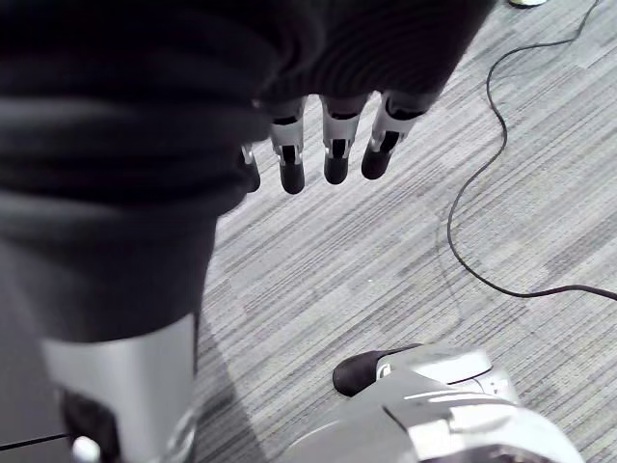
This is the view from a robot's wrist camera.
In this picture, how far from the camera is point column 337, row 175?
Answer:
approximately 18.0 centimeters
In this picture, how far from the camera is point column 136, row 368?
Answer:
approximately 6.2 centimeters
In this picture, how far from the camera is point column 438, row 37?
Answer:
approximately 6.5 centimeters
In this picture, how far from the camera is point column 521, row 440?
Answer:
approximately 13.8 centimeters
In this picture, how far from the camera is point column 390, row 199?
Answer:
approximately 66.0 centimeters
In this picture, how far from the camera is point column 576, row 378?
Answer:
approximately 45.8 centimeters
